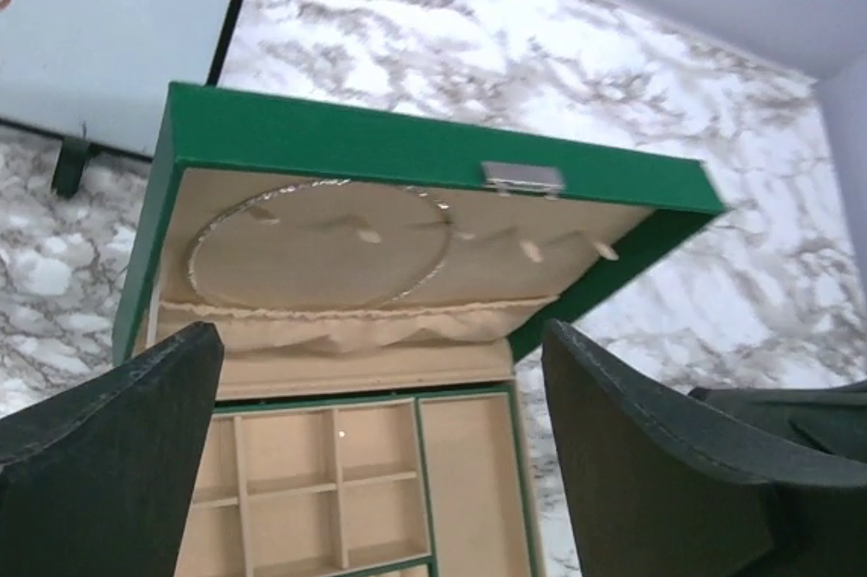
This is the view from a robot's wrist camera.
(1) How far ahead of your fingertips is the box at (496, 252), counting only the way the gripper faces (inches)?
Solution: roughly 4.5 in
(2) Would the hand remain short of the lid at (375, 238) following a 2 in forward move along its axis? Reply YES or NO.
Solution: YES
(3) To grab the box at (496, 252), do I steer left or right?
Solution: right
